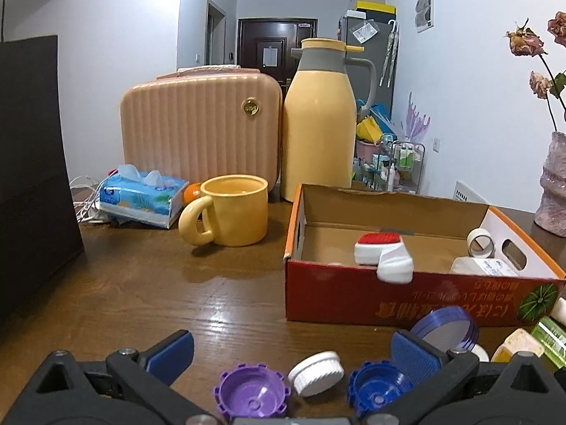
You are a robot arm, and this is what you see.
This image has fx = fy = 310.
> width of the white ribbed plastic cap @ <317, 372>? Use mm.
40 mm
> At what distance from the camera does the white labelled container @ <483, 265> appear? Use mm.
319 mm
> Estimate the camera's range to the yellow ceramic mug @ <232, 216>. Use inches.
15.9 in
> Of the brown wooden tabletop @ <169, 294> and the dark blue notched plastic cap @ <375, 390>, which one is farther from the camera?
the brown wooden tabletop
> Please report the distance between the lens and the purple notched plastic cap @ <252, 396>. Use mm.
217 mm
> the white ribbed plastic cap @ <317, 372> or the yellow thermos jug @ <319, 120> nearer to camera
the white ribbed plastic cap
